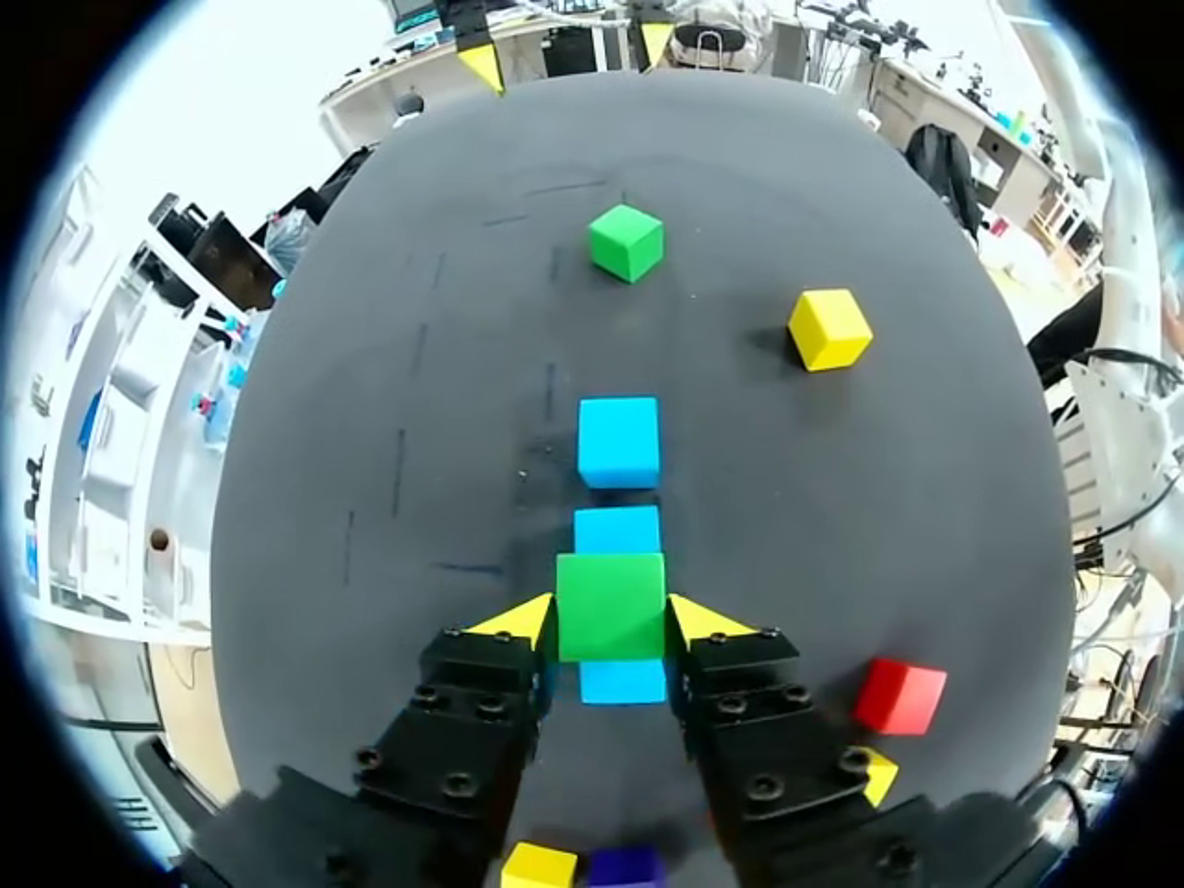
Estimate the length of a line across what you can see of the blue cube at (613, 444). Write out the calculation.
True size ≈ 3.0 cm
Edge pixels: (578, 444), (657, 444)
Size in pixels = 657 − 578 = 79 px
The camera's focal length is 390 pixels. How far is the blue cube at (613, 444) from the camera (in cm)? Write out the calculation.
Depth = focal length × true size ÷ size in pixels = 390 × 3.0 ÷ 79 = 14.8 cm
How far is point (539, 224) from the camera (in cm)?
23.5
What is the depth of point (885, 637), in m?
0.135
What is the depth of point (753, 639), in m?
0.078
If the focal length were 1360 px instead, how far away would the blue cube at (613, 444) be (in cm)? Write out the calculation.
Depth = focal length × true size ÷ size in pixels = 1360 × 3.0 ÷ 79 = 51.6 cm
